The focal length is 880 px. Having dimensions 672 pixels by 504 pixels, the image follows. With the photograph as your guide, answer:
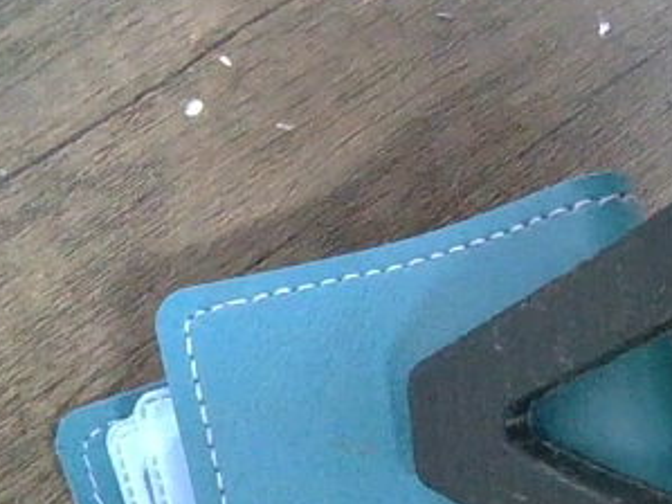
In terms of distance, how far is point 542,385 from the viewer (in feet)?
0.29

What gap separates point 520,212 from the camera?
10.3cm

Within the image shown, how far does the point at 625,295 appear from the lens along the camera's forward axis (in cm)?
8.1

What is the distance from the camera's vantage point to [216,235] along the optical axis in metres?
0.14

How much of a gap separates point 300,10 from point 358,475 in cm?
7.7

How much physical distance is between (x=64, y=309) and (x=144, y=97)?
34mm

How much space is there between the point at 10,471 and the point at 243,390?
39 mm

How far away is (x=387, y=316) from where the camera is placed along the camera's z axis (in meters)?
0.11

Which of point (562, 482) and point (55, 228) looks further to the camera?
point (55, 228)

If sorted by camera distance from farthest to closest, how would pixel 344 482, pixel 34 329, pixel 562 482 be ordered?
1. pixel 34 329
2. pixel 344 482
3. pixel 562 482

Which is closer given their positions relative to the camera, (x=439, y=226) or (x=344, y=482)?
(x=344, y=482)

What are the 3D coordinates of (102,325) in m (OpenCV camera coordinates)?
(-0.034, 0.011, 0.133)

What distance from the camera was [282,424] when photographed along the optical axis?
0.11 m

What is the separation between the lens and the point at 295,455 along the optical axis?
11.1 centimetres

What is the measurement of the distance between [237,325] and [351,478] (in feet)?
0.08

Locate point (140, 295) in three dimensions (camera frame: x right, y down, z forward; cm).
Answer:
(-2.9, 0.7, 13.5)

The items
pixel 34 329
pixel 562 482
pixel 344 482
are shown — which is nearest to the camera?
pixel 562 482

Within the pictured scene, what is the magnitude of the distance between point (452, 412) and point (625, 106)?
0.08 meters

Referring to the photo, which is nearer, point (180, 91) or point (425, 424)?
point (425, 424)

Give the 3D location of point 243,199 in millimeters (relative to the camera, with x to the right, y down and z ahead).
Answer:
(-14, -8, 140)

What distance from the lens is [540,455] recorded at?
9.1cm

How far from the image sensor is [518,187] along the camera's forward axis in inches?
5.74

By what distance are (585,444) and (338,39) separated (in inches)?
3.20
